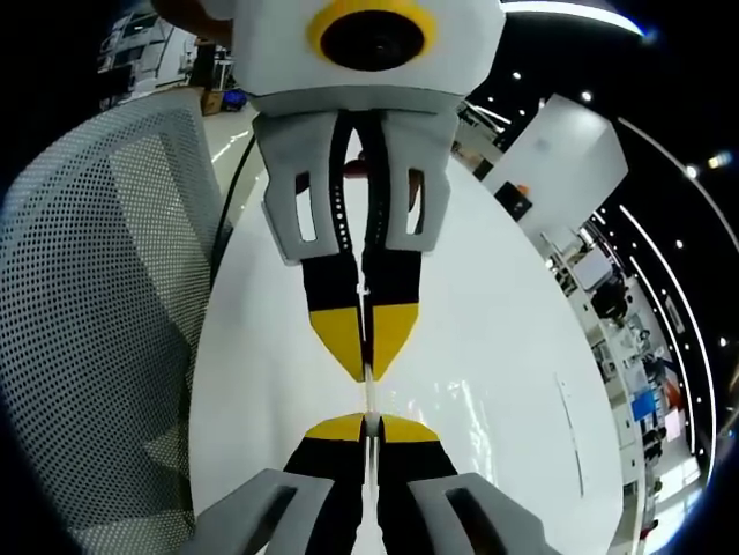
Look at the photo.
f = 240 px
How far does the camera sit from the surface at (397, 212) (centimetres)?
Roughly 9.8 cm

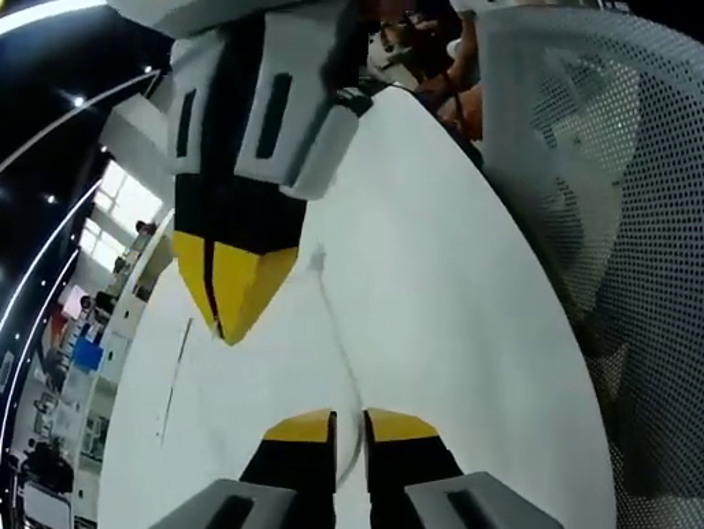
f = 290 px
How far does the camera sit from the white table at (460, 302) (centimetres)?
Roughly 21.5 cm

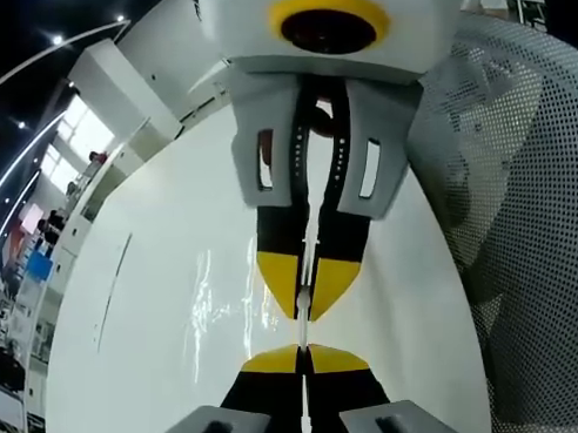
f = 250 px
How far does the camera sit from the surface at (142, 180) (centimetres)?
Roughly 74.7 cm

